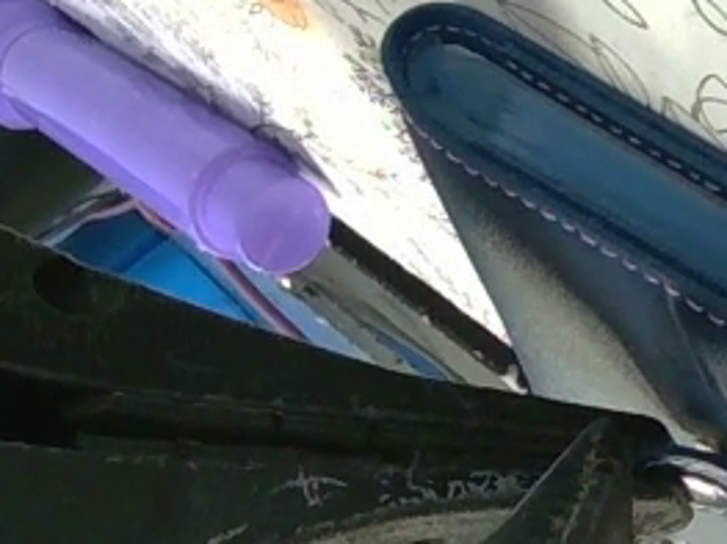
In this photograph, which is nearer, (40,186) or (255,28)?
(255,28)

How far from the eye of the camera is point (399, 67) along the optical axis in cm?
16.0

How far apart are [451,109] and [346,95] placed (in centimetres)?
8.0

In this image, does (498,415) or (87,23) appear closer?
(498,415)

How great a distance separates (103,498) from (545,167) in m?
0.062

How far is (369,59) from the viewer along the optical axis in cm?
20.6

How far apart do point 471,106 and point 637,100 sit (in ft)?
0.091

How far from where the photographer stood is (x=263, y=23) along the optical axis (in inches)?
9.62

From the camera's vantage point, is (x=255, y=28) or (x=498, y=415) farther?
(x=255, y=28)

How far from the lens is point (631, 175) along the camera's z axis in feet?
0.454

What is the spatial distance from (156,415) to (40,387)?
1.2 cm

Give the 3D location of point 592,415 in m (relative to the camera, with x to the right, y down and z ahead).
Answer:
(0.031, 0.019, 0.160)

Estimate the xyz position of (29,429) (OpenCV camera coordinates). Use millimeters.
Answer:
(-34, 17, 139)

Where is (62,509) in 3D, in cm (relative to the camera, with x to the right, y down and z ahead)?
(-2.9, 2.4, 13.1)

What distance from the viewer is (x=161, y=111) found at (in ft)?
1.173

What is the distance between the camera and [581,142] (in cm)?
14.4

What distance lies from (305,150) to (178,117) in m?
0.056

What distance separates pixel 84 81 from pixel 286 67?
15.6 cm

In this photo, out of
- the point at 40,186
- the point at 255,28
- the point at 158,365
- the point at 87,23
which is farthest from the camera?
the point at 40,186

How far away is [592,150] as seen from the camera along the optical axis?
0.468 ft

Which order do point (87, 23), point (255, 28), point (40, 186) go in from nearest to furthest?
point (255, 28), point (87, 23), point (40, 186)

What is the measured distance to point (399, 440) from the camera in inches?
5.92

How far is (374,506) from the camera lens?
0.475 feet
